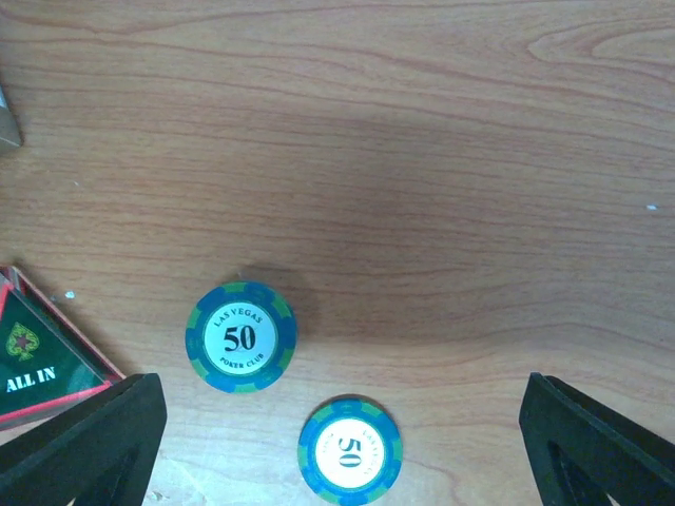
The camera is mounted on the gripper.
So how far away from us is the point at (249, 334) in this picture?
Answer:
around 0.148 m
So how far away from us is the point at (412, 47) in this picture?
Answer:
around 0.167 m
So how far away from us is the point at (204, 486) in this picture?
Answer:
around 0.158 m
So how far away from us is the point at (198, 142) in this picture?
Answer:
around 0.165 m
So how far away from us is the point at (526, 376) in this picture?
Answer:
around 0.159 m
So how far away from us is the point at (355, 89) in this picture?
Answer:
around 0.166 m
So how far away from us is the point at (546, 440) in this picture?
Answer:
around 0.084 m
what is distance between the point at (355, 89) and the point at (204, 486)
Answer:
around 0.167 m
